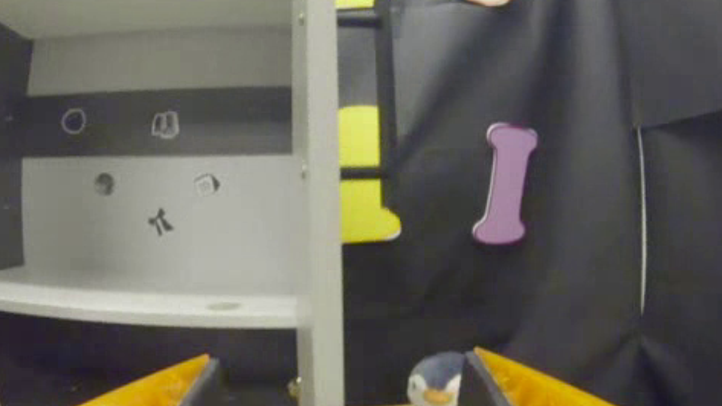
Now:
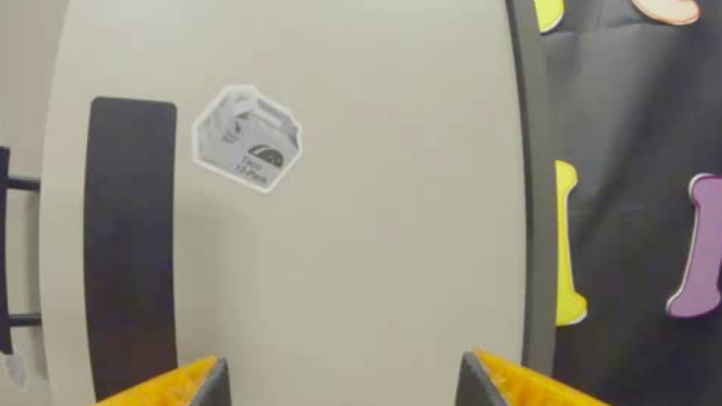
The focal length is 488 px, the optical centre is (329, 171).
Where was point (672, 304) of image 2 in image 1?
[477, 231]
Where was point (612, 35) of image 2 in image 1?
[431, 12]
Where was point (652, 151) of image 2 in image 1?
[457, 105]
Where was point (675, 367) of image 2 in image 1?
[488, 287]
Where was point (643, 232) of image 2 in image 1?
[447, 170]
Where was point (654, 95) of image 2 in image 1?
[460, 61]
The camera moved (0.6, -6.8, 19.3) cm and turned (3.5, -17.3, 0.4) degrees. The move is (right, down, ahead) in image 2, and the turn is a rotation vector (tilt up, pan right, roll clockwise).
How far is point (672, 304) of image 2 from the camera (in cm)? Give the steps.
Match in image 1: (477, 231)
Lens distortion: too large to triangulate
Estimated depth ≈ 68.9 cm
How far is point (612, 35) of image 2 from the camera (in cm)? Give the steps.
Match in image 1: (431, 12)
Lens distortion: too large to triangulate
Estimated depth ≈ 78.4 cm
